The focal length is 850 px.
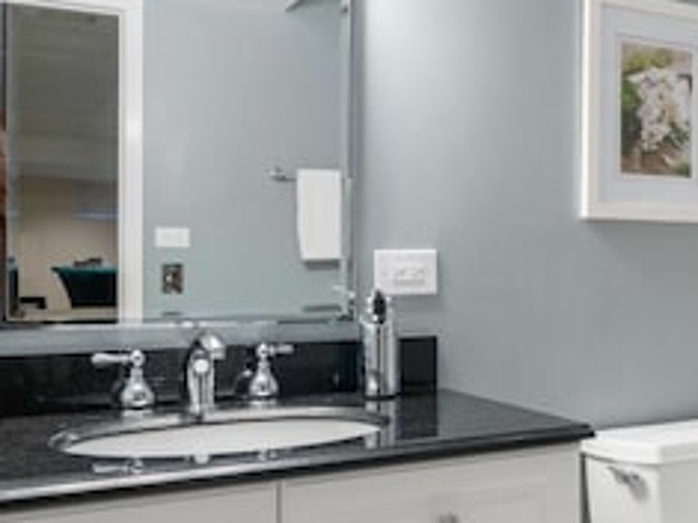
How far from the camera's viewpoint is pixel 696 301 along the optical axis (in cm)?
199

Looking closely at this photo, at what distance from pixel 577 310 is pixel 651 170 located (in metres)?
0.39

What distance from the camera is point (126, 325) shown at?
5.24 ft

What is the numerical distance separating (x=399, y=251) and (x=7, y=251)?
70 cm

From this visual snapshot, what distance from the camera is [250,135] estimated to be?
168 centimetres

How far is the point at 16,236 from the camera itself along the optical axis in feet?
5.08

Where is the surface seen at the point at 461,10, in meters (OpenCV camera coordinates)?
(0.25, -0.53, 1.82)

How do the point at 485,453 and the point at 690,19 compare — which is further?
the point at 690,19

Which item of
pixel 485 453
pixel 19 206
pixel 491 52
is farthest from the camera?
pixel 491 52

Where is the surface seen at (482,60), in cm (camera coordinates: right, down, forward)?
(30, -43, 183)

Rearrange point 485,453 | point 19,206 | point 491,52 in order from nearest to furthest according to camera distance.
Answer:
point 485,453 → point 19,206 → point 491,52

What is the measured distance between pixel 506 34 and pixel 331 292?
0.69 meters

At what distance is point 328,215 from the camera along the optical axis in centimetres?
171

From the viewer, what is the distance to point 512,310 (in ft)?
6.03

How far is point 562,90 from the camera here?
6.21 feet

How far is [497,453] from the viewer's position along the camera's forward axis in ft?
3.97

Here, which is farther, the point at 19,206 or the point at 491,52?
the point at 491,52

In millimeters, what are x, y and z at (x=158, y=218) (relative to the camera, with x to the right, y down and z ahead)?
(-327, -74, 1630)

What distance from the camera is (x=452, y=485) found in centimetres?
118

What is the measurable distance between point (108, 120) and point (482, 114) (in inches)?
29.1

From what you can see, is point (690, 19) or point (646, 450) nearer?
point (646, 450)

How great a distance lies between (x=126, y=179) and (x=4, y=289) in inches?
10.7

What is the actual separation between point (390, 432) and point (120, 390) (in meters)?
0.53
